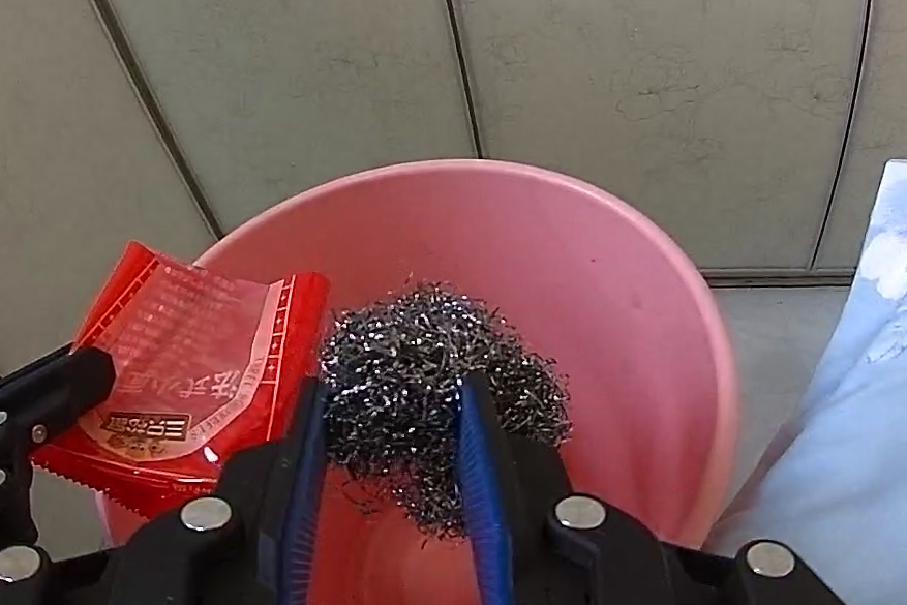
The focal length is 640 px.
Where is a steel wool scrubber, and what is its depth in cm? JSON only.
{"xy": [418, 355], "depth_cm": 14.4}
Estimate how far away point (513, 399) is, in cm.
13.7
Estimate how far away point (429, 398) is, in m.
0.137
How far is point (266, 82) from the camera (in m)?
0.669
